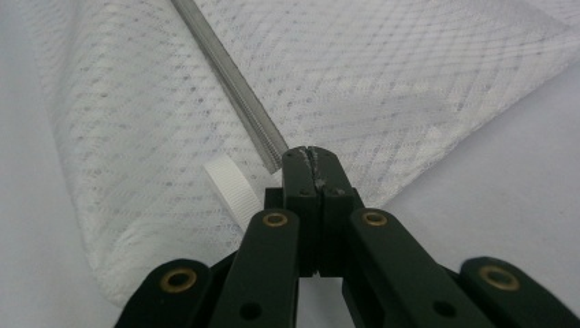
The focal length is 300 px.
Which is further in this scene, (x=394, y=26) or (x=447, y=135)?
(x=394, y=26)

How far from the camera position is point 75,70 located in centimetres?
12.5

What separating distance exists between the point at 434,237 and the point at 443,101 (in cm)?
4.8

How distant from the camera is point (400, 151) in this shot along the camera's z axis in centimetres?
10.1

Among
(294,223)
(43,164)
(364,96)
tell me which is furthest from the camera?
(43,164)

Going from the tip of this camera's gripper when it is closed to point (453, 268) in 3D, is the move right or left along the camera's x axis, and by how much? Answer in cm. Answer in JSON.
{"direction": "right", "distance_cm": 4.6}

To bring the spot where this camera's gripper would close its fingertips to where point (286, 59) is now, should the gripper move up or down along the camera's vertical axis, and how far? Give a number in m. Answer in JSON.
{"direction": "up", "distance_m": 0.052}

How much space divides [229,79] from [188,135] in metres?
0.03

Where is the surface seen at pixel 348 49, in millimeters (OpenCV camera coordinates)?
(27, -53, 137)

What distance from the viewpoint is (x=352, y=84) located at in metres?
0.12

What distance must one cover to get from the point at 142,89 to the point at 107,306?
0.272ft

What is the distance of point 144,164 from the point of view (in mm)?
104

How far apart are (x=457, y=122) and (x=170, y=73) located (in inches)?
4.68

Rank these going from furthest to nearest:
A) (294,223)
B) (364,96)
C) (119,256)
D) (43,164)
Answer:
1. (43,164)
2. (364,96)
3. (119,256)
4. (294,223)

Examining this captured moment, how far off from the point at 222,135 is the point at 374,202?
0.191 feet

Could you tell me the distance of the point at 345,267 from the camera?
0.07 m

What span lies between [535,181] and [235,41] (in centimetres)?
13.4

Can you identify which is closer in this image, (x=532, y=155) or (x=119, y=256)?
(x=119, y=256)

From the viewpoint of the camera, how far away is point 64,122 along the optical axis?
0.11 meters

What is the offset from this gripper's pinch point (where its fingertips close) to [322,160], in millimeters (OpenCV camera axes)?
(1, -7, -27)

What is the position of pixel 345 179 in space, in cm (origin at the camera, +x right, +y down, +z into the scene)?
(1.4, 0.4, 7.7)

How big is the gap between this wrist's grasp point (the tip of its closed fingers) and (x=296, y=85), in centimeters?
3.9

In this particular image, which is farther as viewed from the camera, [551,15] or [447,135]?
[551,15]

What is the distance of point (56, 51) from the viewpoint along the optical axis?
0.15 m

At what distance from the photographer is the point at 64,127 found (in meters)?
0.11

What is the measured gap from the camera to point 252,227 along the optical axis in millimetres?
64

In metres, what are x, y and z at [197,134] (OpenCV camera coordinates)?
(-0.034, -0.011, 0.110)
